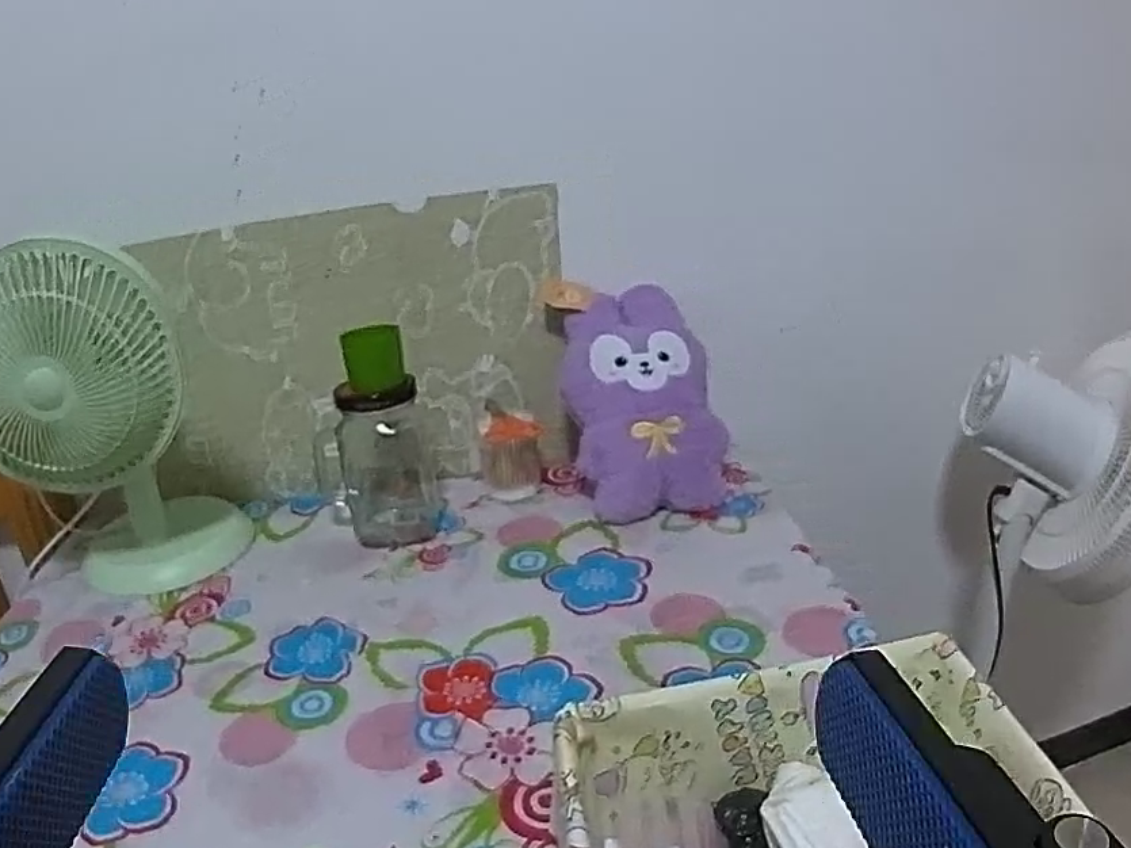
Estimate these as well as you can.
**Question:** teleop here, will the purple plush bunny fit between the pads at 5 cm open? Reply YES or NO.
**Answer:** NO

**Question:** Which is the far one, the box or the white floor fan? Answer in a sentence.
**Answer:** When the box and the white floor fan are compared by camera distance, the farther is the white floor fan.

